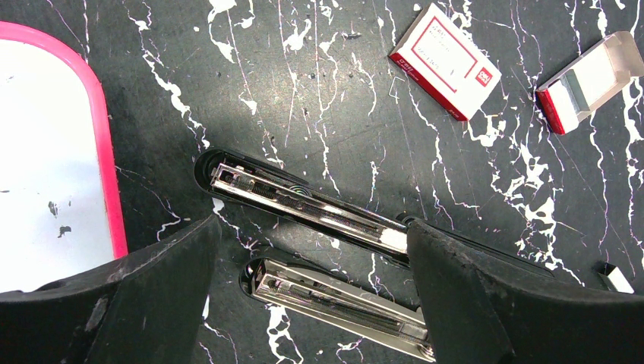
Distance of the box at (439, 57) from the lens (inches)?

8.1 in

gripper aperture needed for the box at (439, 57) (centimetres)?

4.1 cm

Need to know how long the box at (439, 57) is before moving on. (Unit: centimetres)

7.0 cm

